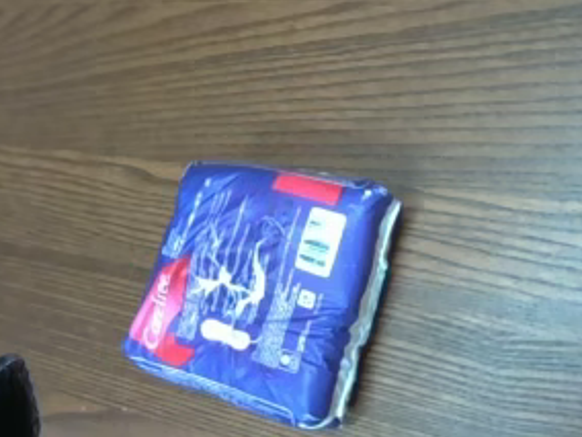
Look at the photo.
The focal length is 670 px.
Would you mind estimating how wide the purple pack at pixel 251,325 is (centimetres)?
12.2cm

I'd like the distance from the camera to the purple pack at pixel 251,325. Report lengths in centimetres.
33.8cm

